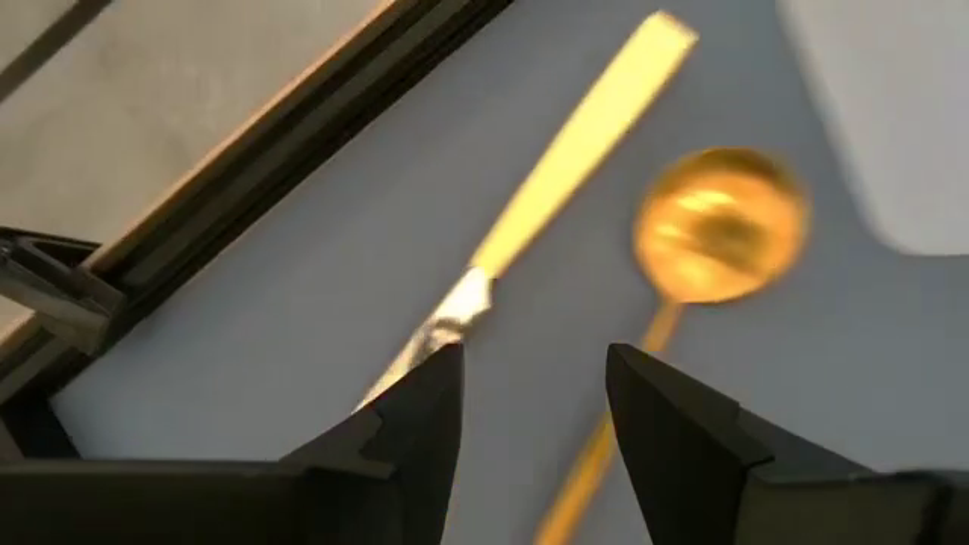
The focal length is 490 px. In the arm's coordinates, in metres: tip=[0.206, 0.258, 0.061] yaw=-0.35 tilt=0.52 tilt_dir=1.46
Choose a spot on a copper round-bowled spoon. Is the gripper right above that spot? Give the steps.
Copper round-bowled spoon: at (719, 226)
Where the gripper would land: (543, 359)
Gap right in the image: about 0.059 m
Gap up in the image: about 0.044 m
Image right, in the arm's axes = (cos(yaw), sin(yaw)) = (cos(-0.35), sin(-0.35)) = (0.939, -0.343)
Image up, in the arm's axes = (-sin(yaw), cos(yaw)) = (0.343, 0.939)
Move = gap right * image right + gap up * image up = 0.059 * (0.939, -0.343) + 0.044 * (0.343, 0.939) = (0.070, 0.021) m
New position = tip + move = (0.206, 0.258) + (0.070, 0.021) = (0.276, 0.279) m
Distance to move = sqrt(0.070^2 + 0.021^2) = 0.073 m
Lined up (within 0.02 m)? 0.073 >= 0.02, so no
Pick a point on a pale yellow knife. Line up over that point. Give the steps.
Pale yellow knife: at (583, 127)
Where the gripper would land: (543, 359)
Gap right in the image: about 0.016 m
Gap up in the image: about 0.082 m
Image right, in the arm's axes = (cos(yaw), sin(yaw)) = (cos(-0.35), sin(-0.35)) = (0.939, -0.343)
Image up, in the arm's axes = (-sin(yaw), cos(yaw)) = (0.343, 0.939)
Move = gap right * image right + gap up * image up = 0.016 * (0.939, -0.343) + 0.082 * (0.343, 0.939) = (0.043, 0.072) m
New position = tip + move = (0.206, 0.258) + (0.043, 0.072) = (0.249, 0.330) m
Distance to move = sqrt(0.043^2 + 0.072^2) = 0.084 m
Lined up already (within 0.02 m)? 0.084 >= 0.02, so no
